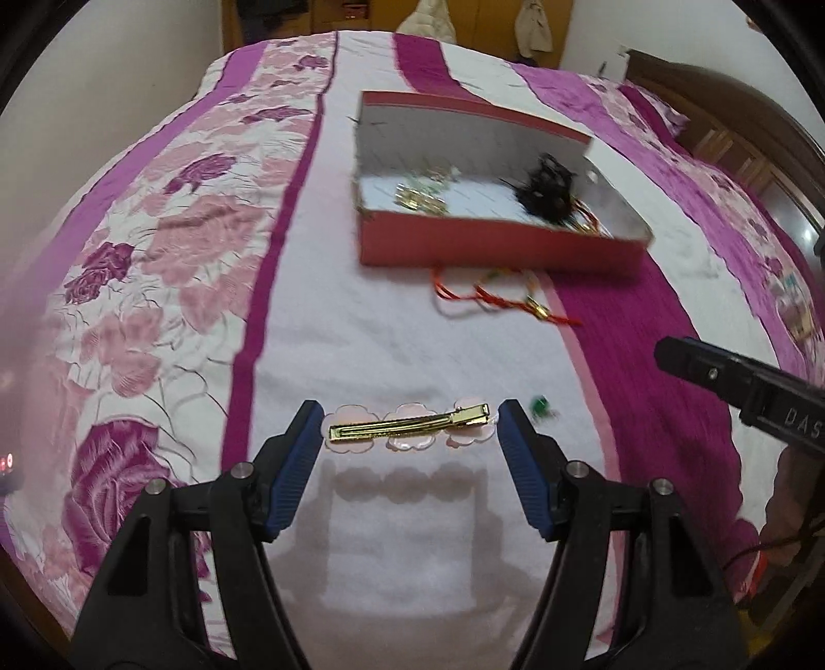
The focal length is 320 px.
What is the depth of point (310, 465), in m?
0.097
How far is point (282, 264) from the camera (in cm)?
21.2
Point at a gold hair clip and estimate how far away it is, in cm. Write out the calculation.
Pixel: (477, 415)
Edge pixels: (328, 437), (489, 413)
Apparent span = sqrt((489 - 328)^2 + (437 - 413)^2) = 163 px
Physical span ≈ 5.9 cm
Depth = focal length * physical span / apparent span = 320 * 5.9 / 163 = 11.6 cm
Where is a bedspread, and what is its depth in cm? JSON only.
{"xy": [199, 291], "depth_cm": 19.0}
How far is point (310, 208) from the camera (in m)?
0.250
